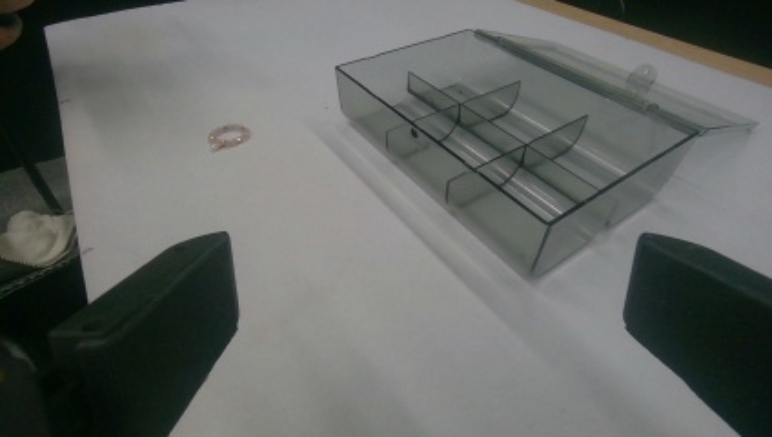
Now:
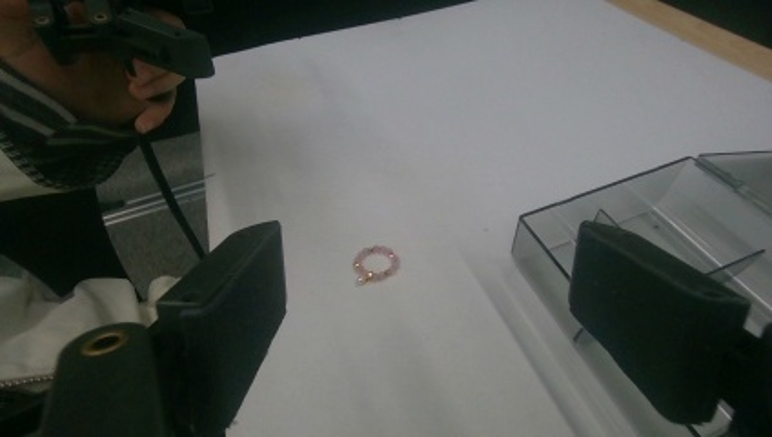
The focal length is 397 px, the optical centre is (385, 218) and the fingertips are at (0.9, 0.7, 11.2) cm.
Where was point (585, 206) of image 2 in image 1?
[395, 64]
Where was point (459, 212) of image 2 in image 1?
[304, 99]
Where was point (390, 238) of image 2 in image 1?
[242, 119]
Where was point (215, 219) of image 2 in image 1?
[71, 130]
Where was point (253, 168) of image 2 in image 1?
[114, 92]
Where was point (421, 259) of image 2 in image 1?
[269, 129]
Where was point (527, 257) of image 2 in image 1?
[360, 116]
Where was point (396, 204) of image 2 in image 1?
[248, 99]
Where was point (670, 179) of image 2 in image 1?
[462, 49]
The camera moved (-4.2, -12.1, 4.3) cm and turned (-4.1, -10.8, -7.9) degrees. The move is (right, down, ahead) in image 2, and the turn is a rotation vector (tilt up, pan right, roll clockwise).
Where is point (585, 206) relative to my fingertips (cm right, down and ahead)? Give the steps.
In image 1: (395, 64)
Lens distortion: small
Corrected for the turn = (395, 64) rotated by (4.1, 10.8, 7.9) degrees = (497, 34)
Parallax in y = 34 - 206 = -172 px
Pixels from centre = 34 - 218 = -184 px
Depth = (focal length * move down - pixels from centre * move ahead) / parallax = (397 * (-12.1) - (-184) * 4.3) / (-172) = (-4803.7 - (-791.2)) / (-172) = -4012.5 / (-172) = 23.3 cm
Right of the camera = (x - centre x) * depth / focal length = (585 - 385) * 23.3 / 397 = 11.7 cm
Down from the camera = (y - centre y) * depth / focal length = (206 - 218) * 23.3 / 397 = -0.7 cm
From the fingertips = (right, down, depth) - fingertips = (11.7, -0.7, 23.3) - (0.9, 0.7, 11.2) = (10.8, -1.4, 12.1) cm
Between the fingers? no
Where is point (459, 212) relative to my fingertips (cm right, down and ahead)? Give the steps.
In image 1: (304, 99)
Lens distortion: small
Corrected for the turn = (304, 99) rotated by (4.1, 10.8, 7.9) degrees = (398, 65)
Parallax in y = 65 - 212 = -147 px
Pixels from centre = 65 - 218 = -153 px
Depth = (focal length * move down - pixels from centre * move ahead) / parallax = (397 * (-12.1) - (-153) * 4.3) / (-147) = (-4803.7 - (-657.9)) / (-147) = -4145.8 / (-147) = 28.2 cm
Right of the camera = (x - centre x) * depth / focal length = (459 - 385) * 28.2 / 397 = 5.3 cm
Down from the camera = (y - centre y) * depth / focal length = (212 - 218) * 28.2 / 397 = -0.4 cm
From the fingertips = (right, down, depth) - fingertips = (5.3, -0.4, 28.2) - (0.9, 0.7, 11.2) = (4.4, -1.1, 17.0) cm
Between the fingers? no
